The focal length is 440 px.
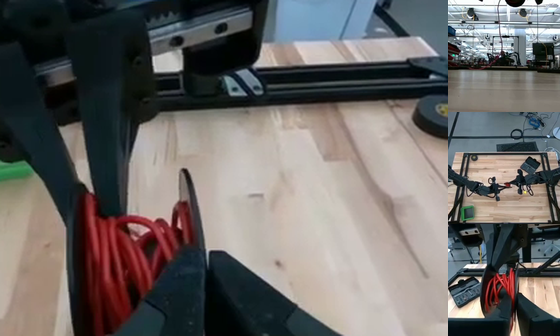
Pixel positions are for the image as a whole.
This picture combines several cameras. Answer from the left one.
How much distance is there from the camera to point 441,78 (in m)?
0.680

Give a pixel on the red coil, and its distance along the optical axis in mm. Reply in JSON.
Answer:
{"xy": [122, 264], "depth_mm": 119}

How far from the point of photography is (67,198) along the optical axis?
13.7cm

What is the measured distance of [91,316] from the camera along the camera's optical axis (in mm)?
113

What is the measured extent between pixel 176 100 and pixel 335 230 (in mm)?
281

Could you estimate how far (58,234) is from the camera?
442 millimetres

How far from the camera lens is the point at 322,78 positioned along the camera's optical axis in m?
0.683

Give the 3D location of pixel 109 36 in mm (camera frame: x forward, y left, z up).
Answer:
(149, 40, 45)

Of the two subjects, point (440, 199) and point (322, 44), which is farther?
point (322, 44)

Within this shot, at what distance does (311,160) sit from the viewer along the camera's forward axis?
1.833 feet

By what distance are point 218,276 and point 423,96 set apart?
660mm

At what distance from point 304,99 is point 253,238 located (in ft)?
0.871

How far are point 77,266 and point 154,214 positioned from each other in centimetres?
36.2

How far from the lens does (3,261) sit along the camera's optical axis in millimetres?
411

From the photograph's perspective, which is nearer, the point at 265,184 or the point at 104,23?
the point at 104,23

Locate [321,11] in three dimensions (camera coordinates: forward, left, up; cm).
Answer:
(168.4, -34.6, 57.1)

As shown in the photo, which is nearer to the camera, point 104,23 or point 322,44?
point 104,23

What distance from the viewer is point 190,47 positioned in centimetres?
19.2
